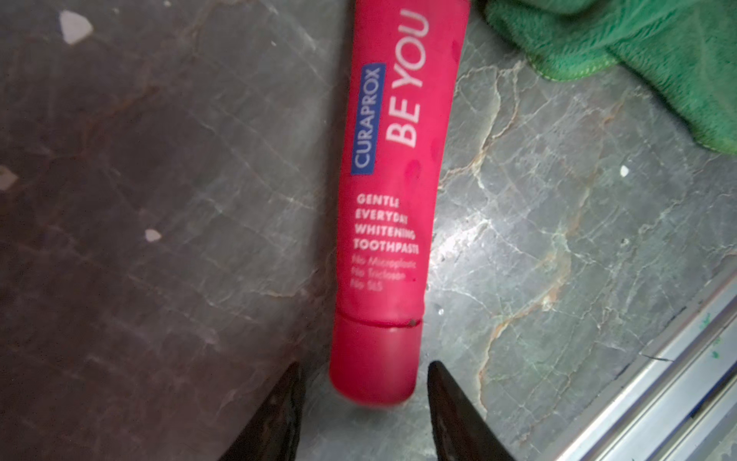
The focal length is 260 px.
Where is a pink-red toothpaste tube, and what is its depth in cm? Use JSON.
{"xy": [408, 34], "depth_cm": 7.7}
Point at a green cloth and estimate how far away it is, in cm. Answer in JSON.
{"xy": [549, 26], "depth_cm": 9.4}
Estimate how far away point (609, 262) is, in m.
0.122
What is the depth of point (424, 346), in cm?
10.7
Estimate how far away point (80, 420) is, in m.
0.087
